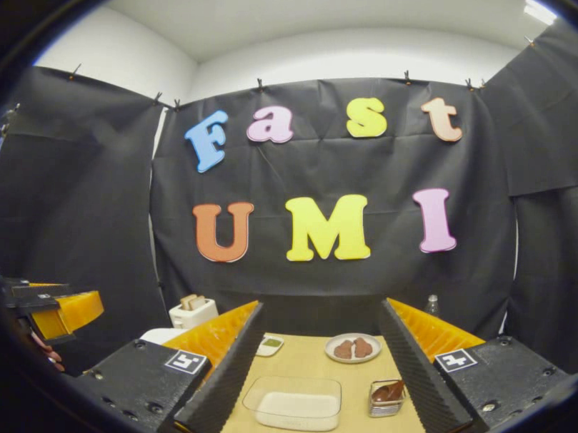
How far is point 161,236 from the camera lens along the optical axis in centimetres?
108.1

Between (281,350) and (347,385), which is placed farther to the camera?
(281,350)

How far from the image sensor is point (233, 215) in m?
1.07

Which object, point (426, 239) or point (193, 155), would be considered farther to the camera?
point (193, 155)

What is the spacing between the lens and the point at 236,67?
156.0 cm

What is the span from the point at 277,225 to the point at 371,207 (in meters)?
0.43

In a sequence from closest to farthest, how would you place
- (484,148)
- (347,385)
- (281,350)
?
(347,385)
(281,350)
(484,148)

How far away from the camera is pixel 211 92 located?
1560mm

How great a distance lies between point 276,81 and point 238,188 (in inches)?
31.82

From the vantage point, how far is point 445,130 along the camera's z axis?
3.084ft

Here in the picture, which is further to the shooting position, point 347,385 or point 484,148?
point 484,148

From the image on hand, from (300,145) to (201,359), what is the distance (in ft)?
3.61

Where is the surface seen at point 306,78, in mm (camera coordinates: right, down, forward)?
(78, -965, 1189)

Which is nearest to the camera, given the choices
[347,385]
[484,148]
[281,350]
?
[347,385]

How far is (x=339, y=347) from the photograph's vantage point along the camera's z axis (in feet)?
2.33

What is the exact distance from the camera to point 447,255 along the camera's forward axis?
82.8 cm

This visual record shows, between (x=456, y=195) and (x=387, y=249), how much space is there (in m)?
0.45

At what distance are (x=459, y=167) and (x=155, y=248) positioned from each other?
162.7 cm

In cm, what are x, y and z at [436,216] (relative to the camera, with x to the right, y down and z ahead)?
(65.1, 0.1, 87.4)

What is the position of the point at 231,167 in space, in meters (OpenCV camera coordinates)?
(-0.290, -0.268, 1.094)

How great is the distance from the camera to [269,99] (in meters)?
1.13

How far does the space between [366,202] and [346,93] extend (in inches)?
28.34

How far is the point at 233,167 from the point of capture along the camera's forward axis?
1.09 meters
